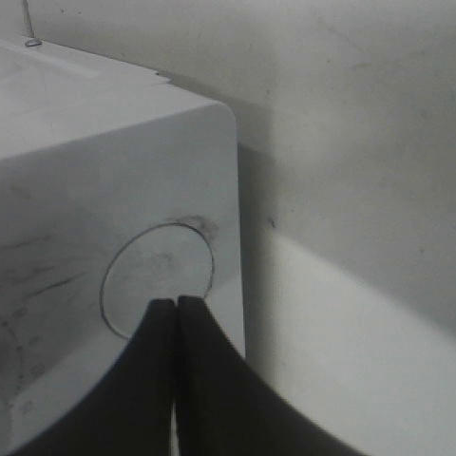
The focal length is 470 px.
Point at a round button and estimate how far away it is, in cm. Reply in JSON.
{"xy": [146, 271], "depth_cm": 12.8}
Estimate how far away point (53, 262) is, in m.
0.11
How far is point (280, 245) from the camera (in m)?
0.16
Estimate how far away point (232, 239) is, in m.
0.14
